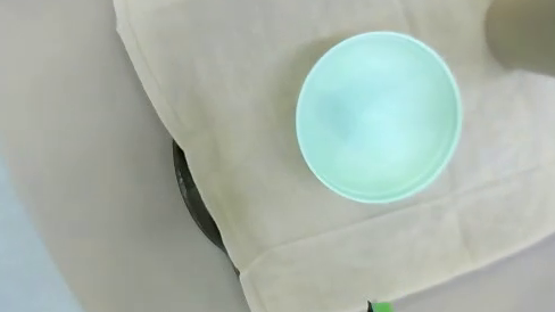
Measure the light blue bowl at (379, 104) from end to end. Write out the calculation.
Real span: about 12.8 cm
Edge pixels: (378, 32), (378, 202)
Span in pixels = 202 - 32 = 170 px
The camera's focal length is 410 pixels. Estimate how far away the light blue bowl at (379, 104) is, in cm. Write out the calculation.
Depth = focal length * real span / span in pixels = 410 * 12.8 / 170 = 30.9 cm
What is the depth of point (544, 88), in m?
0.33
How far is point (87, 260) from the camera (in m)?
0.34
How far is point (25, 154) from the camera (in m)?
0.31
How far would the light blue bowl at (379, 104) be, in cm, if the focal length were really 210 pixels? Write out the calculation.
Depth = focal length * real span / span in pixels = 210 * 12.8 / 170 = 15.8 cm
